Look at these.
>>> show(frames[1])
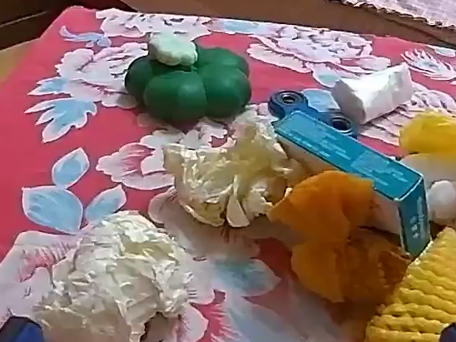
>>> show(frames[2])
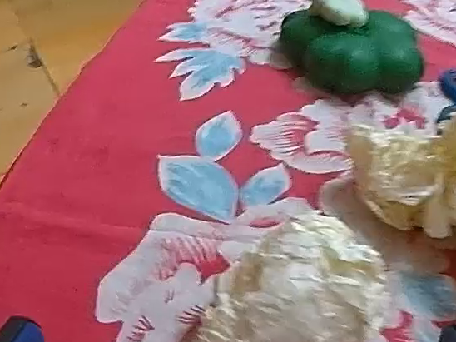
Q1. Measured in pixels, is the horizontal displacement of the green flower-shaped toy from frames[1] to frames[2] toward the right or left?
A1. right

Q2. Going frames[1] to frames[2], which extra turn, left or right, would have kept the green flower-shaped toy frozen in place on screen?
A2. right

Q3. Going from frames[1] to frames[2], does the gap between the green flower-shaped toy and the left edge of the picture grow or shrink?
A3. grow

